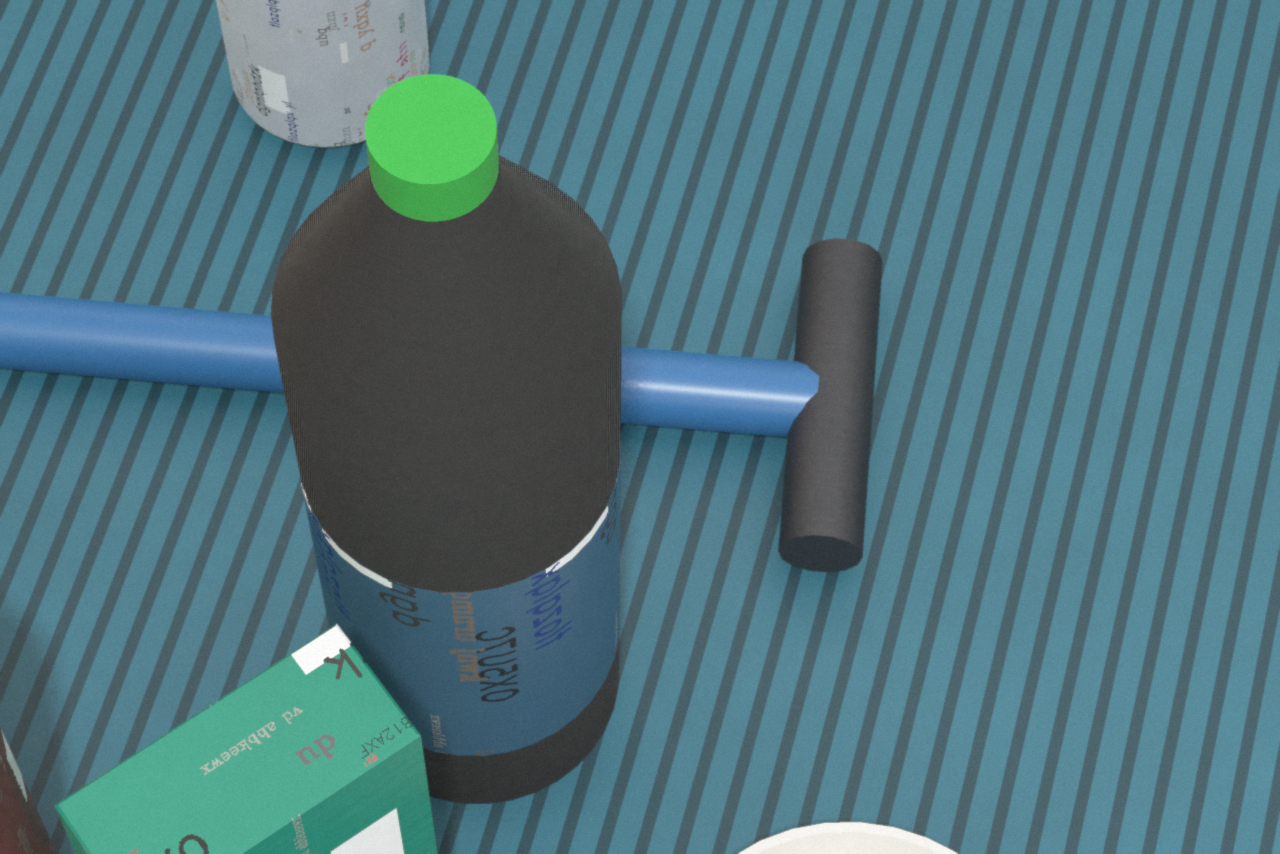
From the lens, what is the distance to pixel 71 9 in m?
1.10

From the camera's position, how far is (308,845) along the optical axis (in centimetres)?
79.5

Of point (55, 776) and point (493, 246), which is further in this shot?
point (55, 776)

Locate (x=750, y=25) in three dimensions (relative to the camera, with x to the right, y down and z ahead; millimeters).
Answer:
(39, -142, 1100)

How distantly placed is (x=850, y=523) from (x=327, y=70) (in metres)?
0.23

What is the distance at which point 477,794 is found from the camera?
0.95 metres

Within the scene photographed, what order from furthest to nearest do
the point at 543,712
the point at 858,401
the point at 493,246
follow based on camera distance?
the point at 858,401 → the point at 543,712 → the point at 493,246

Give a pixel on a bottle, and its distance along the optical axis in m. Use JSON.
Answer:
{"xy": [462, 440], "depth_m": 0.754}

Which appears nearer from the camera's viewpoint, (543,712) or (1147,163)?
(543,712)

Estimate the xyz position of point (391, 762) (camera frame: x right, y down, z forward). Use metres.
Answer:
(-0.063, 0.085, 0.788)

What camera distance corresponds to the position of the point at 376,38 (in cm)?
102.3

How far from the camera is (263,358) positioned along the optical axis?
1.01 meters

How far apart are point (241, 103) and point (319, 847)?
35.5 cm

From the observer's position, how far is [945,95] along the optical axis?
1087 mm

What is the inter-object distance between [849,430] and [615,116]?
0.520ft

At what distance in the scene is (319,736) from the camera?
30.91 inches

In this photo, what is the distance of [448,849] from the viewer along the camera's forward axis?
37.57 inches

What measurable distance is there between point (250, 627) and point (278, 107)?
18.3 centimetres
